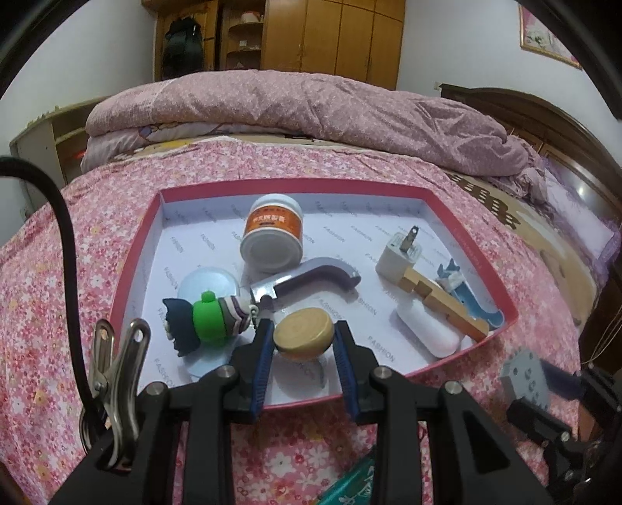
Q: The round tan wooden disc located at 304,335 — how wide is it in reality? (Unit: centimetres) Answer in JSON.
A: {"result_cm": 2.9}
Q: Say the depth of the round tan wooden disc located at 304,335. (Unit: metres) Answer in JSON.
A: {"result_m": 0.107}
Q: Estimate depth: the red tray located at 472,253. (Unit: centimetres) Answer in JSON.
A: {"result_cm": 18.3}
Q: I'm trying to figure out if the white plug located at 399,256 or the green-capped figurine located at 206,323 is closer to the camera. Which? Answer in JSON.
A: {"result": "green-capped figurine"}
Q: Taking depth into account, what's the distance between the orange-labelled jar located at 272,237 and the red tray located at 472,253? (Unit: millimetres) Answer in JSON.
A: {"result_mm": 184}
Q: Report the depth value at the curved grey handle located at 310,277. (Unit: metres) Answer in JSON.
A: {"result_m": 0.158}
